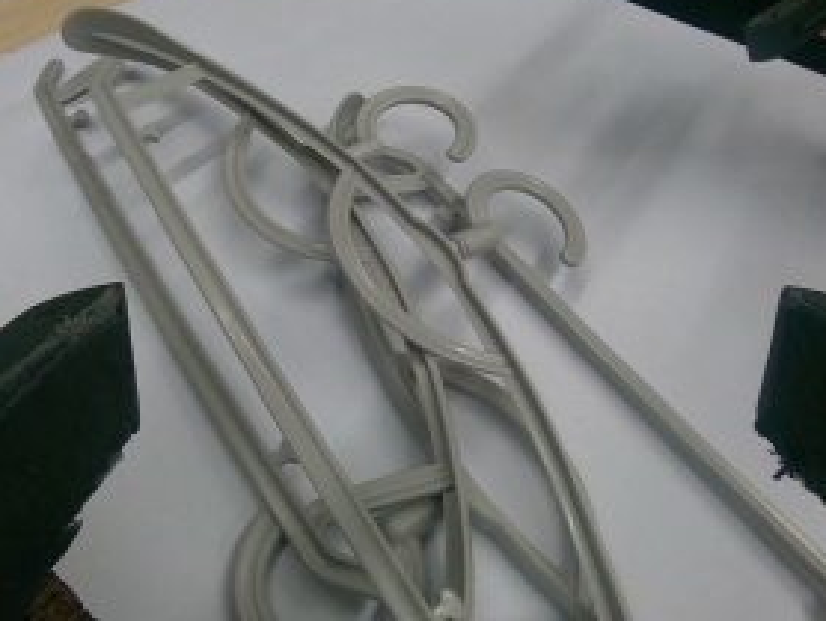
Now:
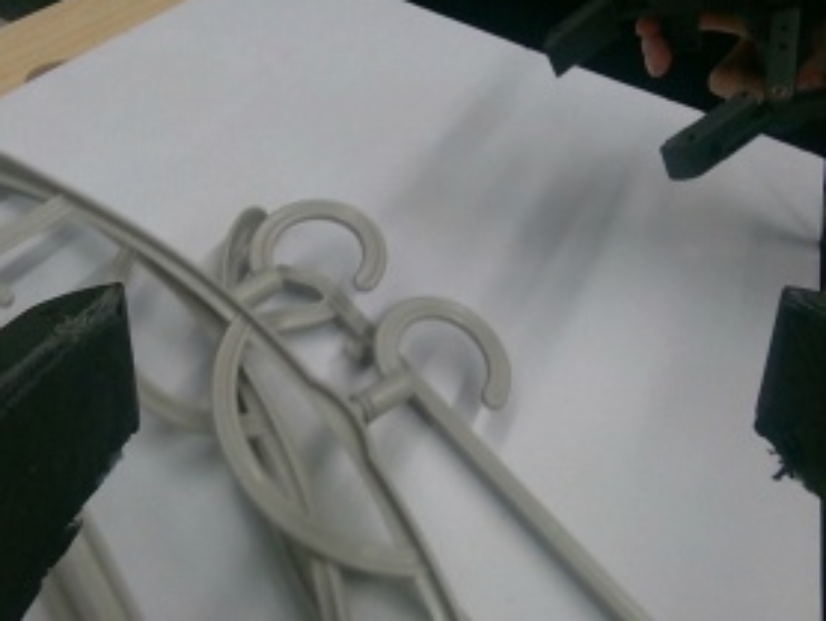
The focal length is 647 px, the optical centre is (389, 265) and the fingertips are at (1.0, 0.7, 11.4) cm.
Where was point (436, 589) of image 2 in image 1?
[523, 392]
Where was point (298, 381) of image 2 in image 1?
[402, 221]
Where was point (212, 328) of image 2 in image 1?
[324, 181]
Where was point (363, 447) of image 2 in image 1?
[459, 274]
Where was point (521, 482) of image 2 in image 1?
[593, 332]
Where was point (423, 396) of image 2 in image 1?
[506, 255]
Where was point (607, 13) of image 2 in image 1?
out of view
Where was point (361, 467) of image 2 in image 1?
[457, 292]
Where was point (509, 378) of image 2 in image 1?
[584, 247]
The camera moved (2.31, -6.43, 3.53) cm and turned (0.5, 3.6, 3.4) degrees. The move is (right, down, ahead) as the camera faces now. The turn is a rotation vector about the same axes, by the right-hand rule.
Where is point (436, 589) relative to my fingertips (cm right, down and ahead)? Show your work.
In image 1: (523, 392)
Lens distortion: small
Corrected for the turn = (523, 392) rotated by (-0.5, -3.6, -3.4) degrees = (489, 390)
Shift in y = 390 - 589 = -199 px
Pixels from centre = 390 - 265 = 125 px
Depth = (focal length * move down - pixels from centre * move ahead) / shift = (647 * (-6.43) - 125 * 3.53) / (-199) = (-4160.21 - 441.25) / (-199) = -4601.46 / (-199) = 23.1 cm
Right of the camera = (x - centre x) * depth / focal length = (436 - 389) * 23.1 / 647 = 1.7 cm
Down from the camera = (y - centre y) * depth / focal length = (589 - 265) * 23.1 / 647 = 11.6 cm
Offset = (right, down, depth) - fingertips = (1.7, 11.6, 23.1) - (1.0, 0.7, 11.4) = (0.7, 10.9, 11.7) cm
Between the fingers? no
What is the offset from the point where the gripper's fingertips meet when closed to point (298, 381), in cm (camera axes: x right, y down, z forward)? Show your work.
In image 1: (402, 221)
Lens distortion: small
Corrected for the turn = (402, 221) rotated by (-0.5, -3.6, -3.4) degrees = (359, 227)
Shift in y = 227 - 381 = -154 px
Pixels from centre = 227 - 265 = -38 px
Depth = (focal length * move down - pixels from centre * move ahead) / shift = (647 * (-6.43) - (-38) * 3.53) / (-154) = (-4160.21 - (-134.14)) / (-154) = -4026.07 / (-154) = 26.1 cm
Right of the camera = (x - centre x) * depth / focal length = (298 - 389) * 26.1 / 647 = -3.7 cm
Down from the camera = (y - centre y) * depth / focal length = (381 - 265) * 26.1 / 647 = 4.7 cm
Offset = (right, down, depth) - fingertips = (-3.7, 4.7, 26.1) - (1.0, 0.7, 11.4) = (-4.7, 4.0, 14.7) cm
Between the fingers? no
